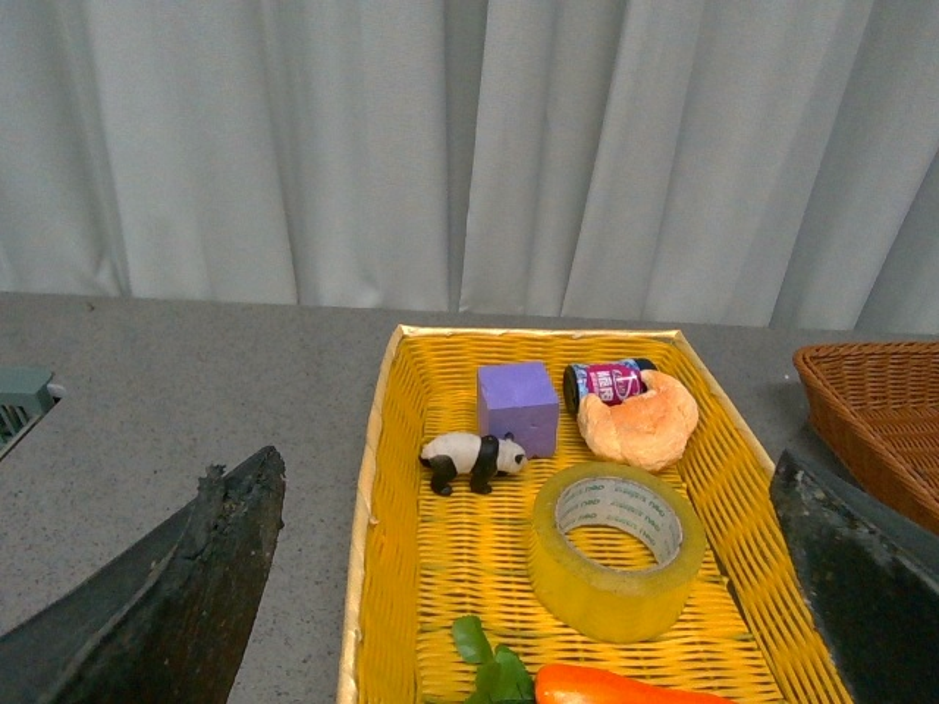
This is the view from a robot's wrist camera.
the tape grasp width (cm) = 10.0
